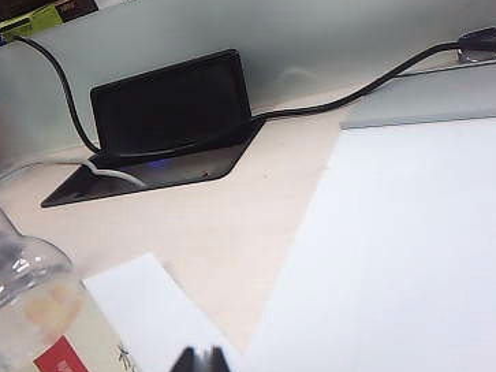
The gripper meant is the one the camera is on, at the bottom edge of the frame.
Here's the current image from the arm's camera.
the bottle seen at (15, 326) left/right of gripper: Left
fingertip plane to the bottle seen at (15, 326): 4.2 inches
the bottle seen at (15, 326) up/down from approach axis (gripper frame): Down 4.9 inches
